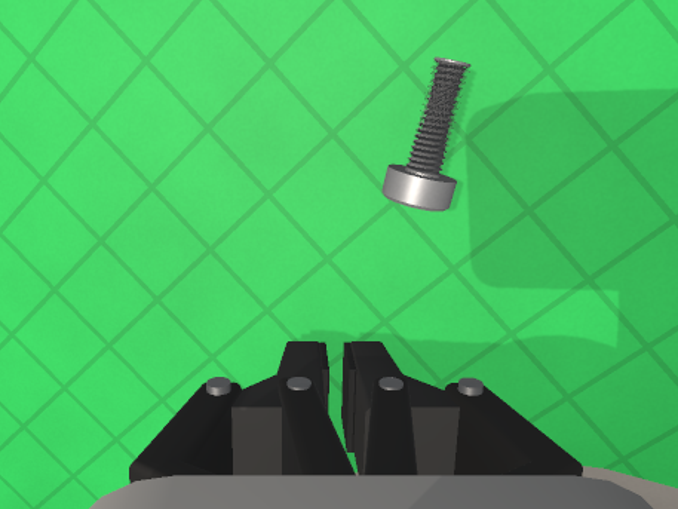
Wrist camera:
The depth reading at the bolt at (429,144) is 5 inches.
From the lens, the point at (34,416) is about 7 inches away.
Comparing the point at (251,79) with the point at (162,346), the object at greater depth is the point at (162,346).
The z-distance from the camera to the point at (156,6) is 5 inches.
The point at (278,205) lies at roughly 6 inches from the camera.
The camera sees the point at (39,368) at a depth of 6 inches.
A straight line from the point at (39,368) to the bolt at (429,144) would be 5 inches long.
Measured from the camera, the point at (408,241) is 6 inches away.
